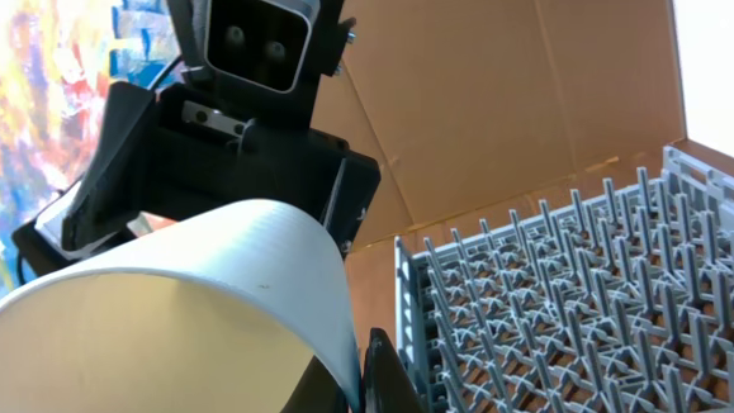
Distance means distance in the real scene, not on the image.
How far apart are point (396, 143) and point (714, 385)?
0.659 metres

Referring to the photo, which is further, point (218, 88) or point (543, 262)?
point (543, 262)

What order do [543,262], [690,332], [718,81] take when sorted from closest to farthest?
[690,332] < [543,262] < [718,81]

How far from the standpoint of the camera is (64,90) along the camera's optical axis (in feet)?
3.031

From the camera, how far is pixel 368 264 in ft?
3.165

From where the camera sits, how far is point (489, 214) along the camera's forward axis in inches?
37.04

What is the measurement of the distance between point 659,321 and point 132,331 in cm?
62.1

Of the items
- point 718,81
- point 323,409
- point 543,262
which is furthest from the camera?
point 718,81

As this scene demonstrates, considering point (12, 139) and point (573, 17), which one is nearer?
point (573, 17)

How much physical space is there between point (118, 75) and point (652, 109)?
3.788ft

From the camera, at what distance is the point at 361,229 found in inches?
40.31

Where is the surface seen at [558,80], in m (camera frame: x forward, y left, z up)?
(0.851, -0.387, 0.256)

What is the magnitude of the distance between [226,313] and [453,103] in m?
0.824

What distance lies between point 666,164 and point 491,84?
1.124ft

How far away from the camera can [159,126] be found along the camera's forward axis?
0.199 m

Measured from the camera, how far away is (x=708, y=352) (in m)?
0.453

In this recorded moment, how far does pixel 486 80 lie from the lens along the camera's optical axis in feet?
2.820

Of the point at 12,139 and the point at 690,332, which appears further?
the point at 12,139

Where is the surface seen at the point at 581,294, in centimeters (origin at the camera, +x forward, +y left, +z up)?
(61.0, -31.3, -12.9)

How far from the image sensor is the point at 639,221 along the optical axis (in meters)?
0.653

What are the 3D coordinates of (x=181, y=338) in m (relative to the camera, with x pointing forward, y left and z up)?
(0.122, 0.056, -0.040)

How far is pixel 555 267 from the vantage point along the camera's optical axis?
0.680 meters

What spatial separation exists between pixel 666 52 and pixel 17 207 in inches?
61.94
